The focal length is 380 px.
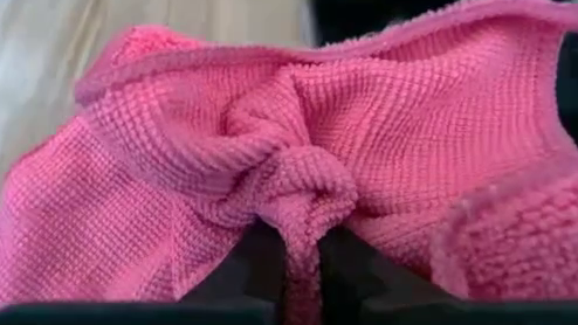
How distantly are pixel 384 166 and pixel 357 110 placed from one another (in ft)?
0.053

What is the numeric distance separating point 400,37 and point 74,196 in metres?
0.100

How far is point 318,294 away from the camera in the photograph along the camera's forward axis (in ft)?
0.263

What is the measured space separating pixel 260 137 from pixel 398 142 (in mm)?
37

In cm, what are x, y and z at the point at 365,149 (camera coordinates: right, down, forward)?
(2.0, -0.4, 10.0)

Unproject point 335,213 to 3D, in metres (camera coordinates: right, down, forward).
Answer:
(0.010, 0.012, 0.087)

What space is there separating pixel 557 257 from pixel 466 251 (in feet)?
0.060

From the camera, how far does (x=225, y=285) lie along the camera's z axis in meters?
0.060

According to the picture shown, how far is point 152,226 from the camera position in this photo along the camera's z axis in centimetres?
10.1

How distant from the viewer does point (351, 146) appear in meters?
0.100

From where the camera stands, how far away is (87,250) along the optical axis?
0.103 meters

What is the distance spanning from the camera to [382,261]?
2.83 inches

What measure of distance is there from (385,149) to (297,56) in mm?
34

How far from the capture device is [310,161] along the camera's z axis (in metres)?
0.086

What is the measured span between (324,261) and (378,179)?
3.1 cm

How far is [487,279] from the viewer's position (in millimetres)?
86

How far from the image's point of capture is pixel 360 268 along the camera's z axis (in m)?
0.069

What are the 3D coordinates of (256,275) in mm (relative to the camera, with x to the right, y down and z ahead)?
(-6, 19, 64)
